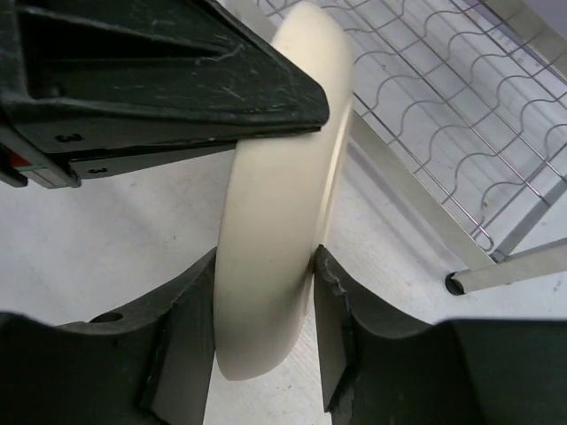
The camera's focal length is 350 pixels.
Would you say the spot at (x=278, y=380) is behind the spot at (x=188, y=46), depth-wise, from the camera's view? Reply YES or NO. YES
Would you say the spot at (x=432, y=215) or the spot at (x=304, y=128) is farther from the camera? spot at (x=432, y=215)
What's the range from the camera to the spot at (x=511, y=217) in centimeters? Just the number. 33.3
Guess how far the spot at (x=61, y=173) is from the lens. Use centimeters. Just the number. 10.7
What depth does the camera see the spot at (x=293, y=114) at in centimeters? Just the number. 10.4
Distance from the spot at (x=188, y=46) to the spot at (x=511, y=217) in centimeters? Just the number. 34.7
